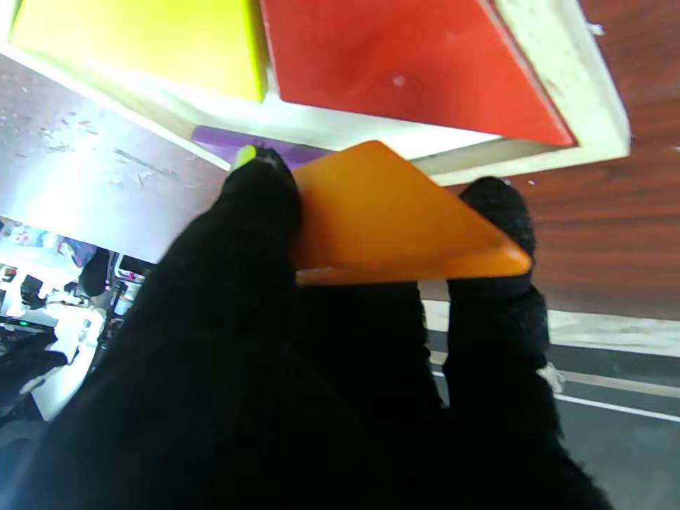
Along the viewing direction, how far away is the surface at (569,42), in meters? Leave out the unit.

0.09

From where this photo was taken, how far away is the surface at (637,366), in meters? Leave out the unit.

0.37

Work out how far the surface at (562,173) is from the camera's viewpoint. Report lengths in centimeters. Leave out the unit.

17

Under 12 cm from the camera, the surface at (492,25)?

Yep

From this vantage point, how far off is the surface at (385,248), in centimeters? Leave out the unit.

10

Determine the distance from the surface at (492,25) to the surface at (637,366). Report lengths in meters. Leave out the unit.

0.40

